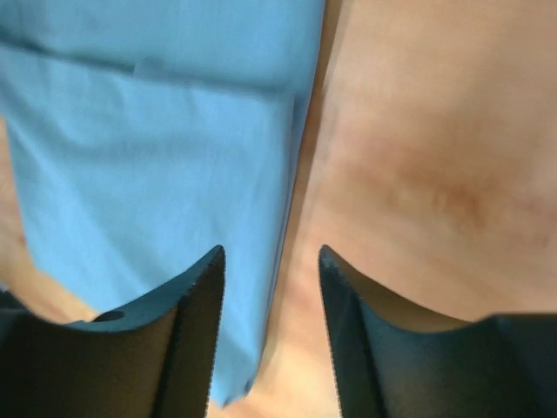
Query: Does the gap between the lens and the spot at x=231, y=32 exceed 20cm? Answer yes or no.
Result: No.
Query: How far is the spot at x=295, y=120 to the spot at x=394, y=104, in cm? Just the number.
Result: 4.5
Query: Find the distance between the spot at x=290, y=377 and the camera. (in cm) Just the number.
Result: 23.9
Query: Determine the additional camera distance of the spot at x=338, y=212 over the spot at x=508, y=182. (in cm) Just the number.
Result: 4.1
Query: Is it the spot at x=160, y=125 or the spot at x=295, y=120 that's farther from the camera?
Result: spot at x=160, y=125
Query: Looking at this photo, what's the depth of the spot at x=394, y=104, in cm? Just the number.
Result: 14.6
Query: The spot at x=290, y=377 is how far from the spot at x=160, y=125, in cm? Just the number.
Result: 19.1
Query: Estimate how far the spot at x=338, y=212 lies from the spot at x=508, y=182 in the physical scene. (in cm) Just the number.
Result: 7.6
